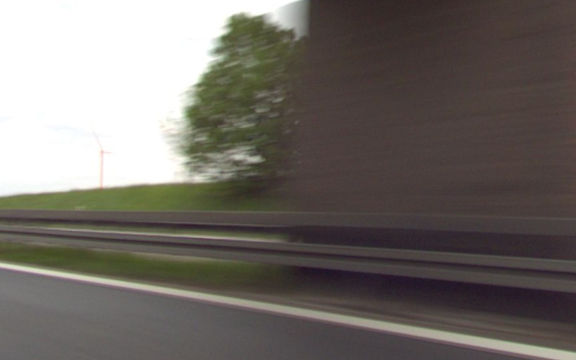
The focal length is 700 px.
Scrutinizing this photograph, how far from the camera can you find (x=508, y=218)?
7.25 m

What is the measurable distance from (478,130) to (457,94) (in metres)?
0.60

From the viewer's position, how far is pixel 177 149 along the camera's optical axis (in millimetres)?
42197

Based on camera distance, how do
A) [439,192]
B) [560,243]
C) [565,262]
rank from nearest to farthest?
1. [565,262]
2. [560,243]
3. [439,192]

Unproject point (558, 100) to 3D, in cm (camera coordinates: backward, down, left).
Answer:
(-734, -86, -297)

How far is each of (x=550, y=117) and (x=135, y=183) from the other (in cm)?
5164

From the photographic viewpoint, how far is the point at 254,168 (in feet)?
130

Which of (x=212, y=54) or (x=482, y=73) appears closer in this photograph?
(x=482, y=73)

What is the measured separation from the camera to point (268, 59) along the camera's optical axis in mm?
41968

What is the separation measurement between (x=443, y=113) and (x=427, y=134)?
1.17 ft

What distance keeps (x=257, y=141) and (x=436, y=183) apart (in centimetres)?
3047

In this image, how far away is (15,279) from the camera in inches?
513

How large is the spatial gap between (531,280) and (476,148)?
1985mm

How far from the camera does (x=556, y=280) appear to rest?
654cm

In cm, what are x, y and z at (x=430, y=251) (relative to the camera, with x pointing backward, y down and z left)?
(-778, 79, -162)

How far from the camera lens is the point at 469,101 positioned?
27.3 ft

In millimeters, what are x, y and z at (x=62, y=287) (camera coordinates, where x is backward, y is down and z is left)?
(-11740, 1632, 3430)

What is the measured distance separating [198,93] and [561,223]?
36.6 meters

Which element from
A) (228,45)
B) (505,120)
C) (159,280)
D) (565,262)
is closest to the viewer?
(565,262)

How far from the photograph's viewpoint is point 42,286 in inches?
464

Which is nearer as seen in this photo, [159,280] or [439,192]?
[439,192]

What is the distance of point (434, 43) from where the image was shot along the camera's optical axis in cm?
881

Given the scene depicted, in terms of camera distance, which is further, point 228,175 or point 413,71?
point 228,175
